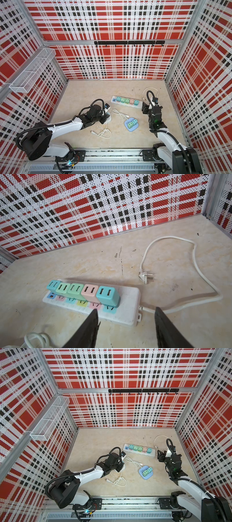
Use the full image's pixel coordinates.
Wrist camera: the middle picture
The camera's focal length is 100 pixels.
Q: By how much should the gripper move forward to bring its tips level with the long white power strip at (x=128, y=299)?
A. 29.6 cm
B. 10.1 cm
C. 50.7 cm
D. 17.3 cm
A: B. 10.1 cm
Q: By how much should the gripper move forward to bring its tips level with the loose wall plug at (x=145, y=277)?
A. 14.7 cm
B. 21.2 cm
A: A. 14.7 cm
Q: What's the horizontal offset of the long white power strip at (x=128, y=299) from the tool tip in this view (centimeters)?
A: 1.1 cm to the right.
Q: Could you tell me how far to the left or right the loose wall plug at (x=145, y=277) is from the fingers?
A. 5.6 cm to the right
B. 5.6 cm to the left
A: A. 5.6 cm to the right
